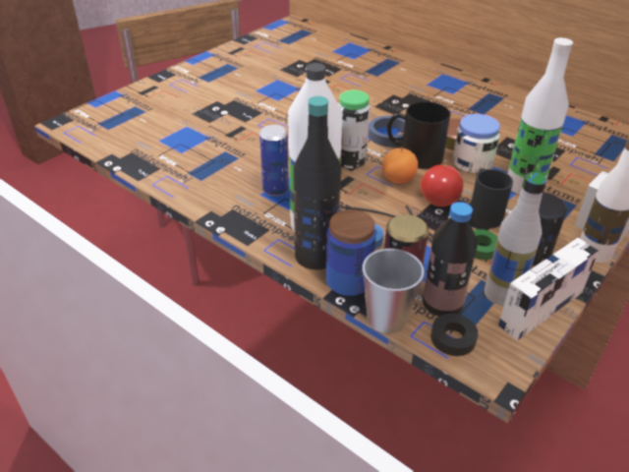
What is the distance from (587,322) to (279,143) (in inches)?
45.73

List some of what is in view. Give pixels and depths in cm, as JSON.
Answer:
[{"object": "jar", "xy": [476, 143], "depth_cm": 125.0}, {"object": "cup", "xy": [390, 274], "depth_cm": 98.1}]

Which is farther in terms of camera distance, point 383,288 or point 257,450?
point 383,288

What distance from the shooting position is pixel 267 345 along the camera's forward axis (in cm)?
208.4

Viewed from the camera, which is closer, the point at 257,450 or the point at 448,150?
the point at 257,450

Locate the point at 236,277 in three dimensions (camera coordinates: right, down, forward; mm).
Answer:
(-290, 155, 2329)

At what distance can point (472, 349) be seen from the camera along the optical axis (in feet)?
3.085

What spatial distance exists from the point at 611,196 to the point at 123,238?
1.933 meters

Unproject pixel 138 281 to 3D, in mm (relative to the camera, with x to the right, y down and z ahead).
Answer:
(-222, 57, 789)

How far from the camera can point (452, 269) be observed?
92.9 cm

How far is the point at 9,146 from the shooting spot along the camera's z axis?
3.008 metres

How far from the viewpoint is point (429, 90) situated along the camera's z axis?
1.581 m

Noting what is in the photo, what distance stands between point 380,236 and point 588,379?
1.170 metres

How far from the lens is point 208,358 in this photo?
727 millimetres

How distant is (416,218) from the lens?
3.250 feet

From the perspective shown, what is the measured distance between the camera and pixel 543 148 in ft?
3.855

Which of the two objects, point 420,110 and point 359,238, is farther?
point 420,110

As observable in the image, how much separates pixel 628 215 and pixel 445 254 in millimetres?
355
